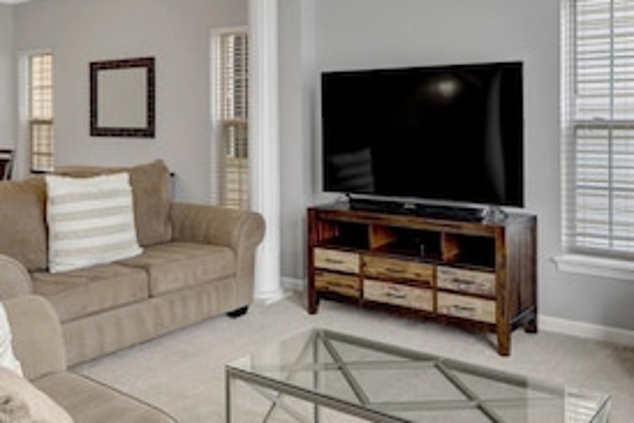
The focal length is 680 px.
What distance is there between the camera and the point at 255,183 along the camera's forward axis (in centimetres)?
478

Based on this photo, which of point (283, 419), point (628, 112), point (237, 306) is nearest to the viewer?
point (283, 419)

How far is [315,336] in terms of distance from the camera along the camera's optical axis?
9.59 feet

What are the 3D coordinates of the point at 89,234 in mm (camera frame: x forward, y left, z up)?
(3896, 1260, -107)

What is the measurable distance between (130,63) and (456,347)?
4.02 m

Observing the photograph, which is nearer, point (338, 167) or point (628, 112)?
point (628, 112)

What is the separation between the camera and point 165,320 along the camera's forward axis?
391cm

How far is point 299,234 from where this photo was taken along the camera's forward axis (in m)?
4.88

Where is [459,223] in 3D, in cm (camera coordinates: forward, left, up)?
(375, -79, -5)

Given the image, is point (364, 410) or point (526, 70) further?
point (526, 70)

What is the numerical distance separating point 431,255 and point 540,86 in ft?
3.84

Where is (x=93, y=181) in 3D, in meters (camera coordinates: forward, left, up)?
(4.00, 1.28, 0.19)

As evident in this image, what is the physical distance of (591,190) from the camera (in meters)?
3.74

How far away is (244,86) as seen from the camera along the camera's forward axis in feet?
18.0

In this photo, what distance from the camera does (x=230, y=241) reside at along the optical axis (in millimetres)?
4358

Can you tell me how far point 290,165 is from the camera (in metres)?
4.80

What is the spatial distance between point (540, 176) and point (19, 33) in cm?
595

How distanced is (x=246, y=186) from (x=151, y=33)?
1.71 metres

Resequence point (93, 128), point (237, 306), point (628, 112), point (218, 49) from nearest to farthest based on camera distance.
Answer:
point (628, 112) < point (237, 306) < point (218, 49) < point (93, 128)

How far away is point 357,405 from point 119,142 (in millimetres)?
4810

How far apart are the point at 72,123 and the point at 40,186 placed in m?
3.03

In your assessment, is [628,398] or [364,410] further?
[628,398]

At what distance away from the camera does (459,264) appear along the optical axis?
149 inches
